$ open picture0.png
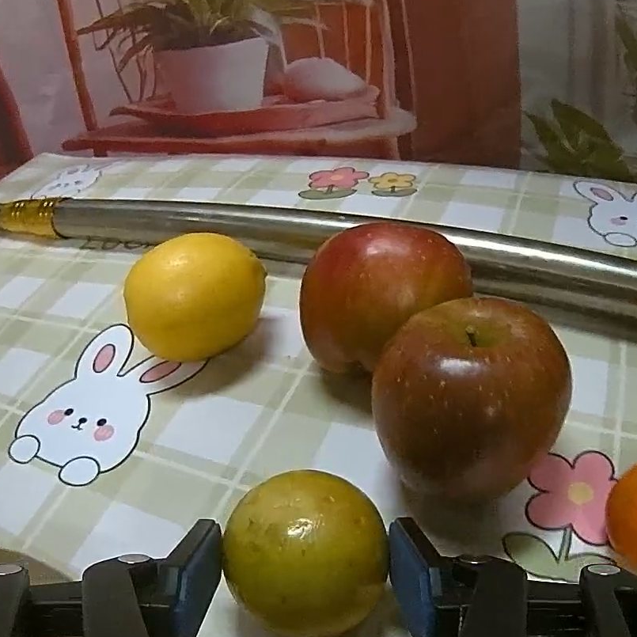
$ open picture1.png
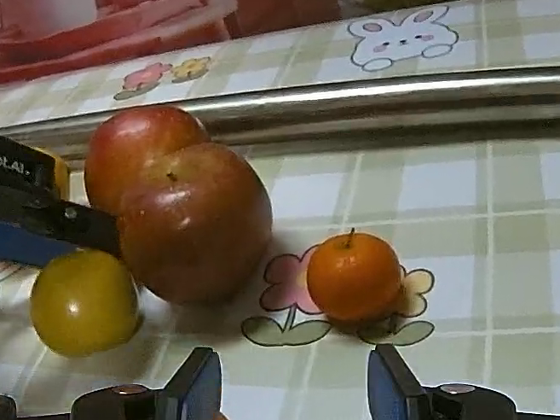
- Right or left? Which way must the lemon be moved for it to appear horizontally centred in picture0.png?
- Right.
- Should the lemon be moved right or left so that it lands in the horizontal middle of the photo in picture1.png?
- Right.
